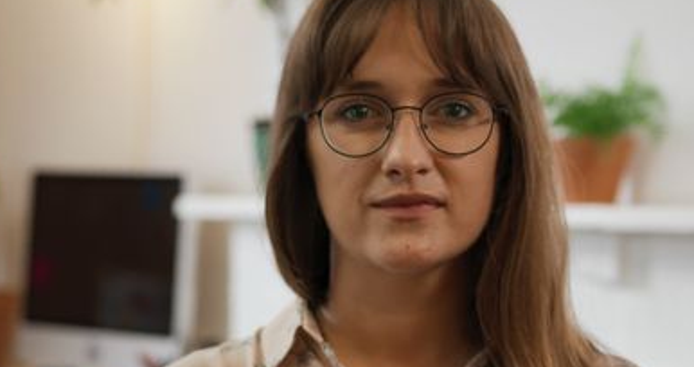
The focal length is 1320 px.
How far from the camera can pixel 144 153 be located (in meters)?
3.65

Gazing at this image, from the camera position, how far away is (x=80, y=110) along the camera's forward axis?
3697mm

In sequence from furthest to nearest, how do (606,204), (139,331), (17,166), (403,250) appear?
(17,166) > (139,331) > (606,204) > (403,250)

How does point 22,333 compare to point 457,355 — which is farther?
point 22,333

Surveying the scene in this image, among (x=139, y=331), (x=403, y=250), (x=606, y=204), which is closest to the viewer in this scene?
(x=403, y=250)

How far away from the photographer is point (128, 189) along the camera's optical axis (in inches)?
129

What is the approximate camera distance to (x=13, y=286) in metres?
3.84

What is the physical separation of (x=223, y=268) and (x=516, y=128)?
7.03 ft

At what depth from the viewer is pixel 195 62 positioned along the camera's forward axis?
11.5 feet

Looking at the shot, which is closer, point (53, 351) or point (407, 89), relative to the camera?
point (407, 89)

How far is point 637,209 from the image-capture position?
2337mm

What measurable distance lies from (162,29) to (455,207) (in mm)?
2461

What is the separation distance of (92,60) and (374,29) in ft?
8.35

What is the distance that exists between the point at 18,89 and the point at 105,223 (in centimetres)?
71

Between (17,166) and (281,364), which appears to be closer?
(281,364)

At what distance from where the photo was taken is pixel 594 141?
242cm

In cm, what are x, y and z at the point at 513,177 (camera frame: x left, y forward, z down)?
(-17, 132, -1)

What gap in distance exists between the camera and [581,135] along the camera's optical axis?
2418 millimetres

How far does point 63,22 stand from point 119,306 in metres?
0.91

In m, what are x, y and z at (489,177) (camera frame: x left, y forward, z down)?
(-0.14, 1.28, -0.01)

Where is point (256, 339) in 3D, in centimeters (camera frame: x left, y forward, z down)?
(10, 138, 16)

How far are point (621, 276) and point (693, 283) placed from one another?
0.15 metres

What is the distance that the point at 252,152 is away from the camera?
126 inches
